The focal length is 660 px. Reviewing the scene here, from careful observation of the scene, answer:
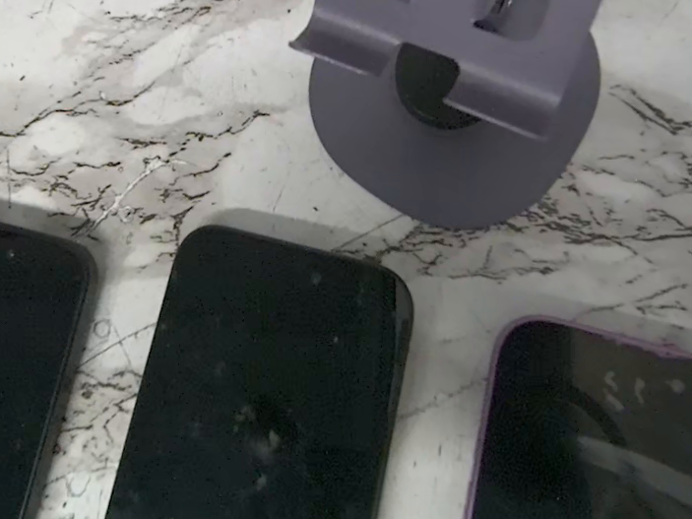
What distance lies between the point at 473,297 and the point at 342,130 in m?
0.06

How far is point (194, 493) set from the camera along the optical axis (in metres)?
0.19

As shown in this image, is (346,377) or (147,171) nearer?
(346,377)

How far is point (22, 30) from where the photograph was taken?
0.22m

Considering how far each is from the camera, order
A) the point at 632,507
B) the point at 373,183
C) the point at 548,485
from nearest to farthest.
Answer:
the point at 632,507, the point at 548,485, the point at 373,183

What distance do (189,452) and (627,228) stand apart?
13.6 cm

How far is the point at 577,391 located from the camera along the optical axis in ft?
0.60

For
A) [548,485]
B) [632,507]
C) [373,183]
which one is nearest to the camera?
[632,507]

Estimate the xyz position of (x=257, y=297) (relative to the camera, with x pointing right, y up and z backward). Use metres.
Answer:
(-0.027, -0.009, -0.195)

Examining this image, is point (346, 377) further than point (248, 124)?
No

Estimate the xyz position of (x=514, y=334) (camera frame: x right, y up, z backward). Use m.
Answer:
(0.043, -0.017, -0.185)

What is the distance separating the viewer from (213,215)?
0.681ft

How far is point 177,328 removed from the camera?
0.20 m

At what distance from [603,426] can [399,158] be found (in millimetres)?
85

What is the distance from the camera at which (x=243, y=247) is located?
0.20 m

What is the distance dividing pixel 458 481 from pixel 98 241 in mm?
126

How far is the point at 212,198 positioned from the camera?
0.21 m

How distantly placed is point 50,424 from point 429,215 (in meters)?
0.13

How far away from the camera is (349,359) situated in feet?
0.62

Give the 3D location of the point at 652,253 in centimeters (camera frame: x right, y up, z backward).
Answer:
(8.3, 0.3, -19.4)

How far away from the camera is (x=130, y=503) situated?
19.1 cm

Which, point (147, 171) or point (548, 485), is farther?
point (147, 171)

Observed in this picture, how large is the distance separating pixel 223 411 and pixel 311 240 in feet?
0.17
